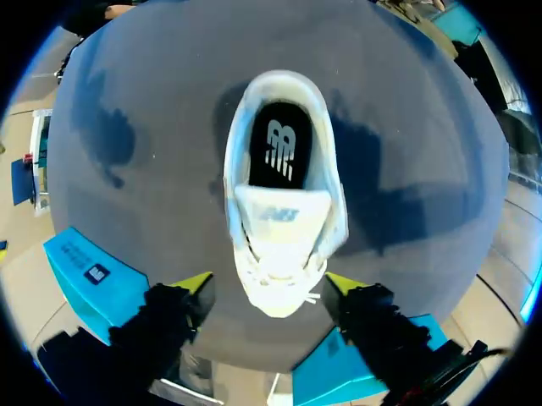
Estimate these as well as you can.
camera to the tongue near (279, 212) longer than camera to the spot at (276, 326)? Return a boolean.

False

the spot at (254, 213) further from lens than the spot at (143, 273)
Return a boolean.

False

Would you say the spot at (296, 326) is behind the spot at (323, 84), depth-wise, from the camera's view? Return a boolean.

True

